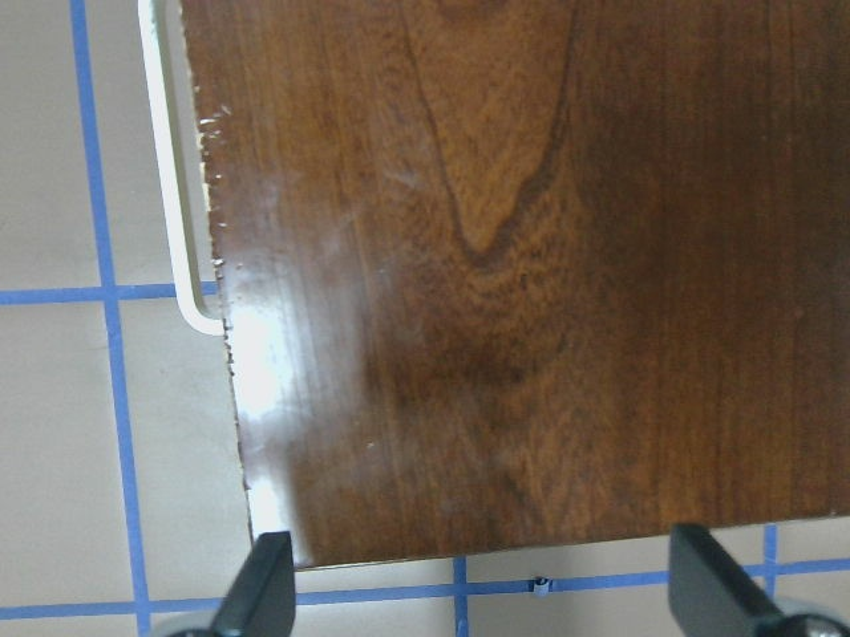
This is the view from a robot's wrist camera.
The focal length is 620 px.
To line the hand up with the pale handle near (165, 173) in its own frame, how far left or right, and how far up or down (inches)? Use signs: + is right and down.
(-5.2, -4.3)
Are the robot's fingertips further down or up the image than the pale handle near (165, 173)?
down
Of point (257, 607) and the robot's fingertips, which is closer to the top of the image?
the robot's fingertips
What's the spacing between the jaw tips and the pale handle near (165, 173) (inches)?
8.4
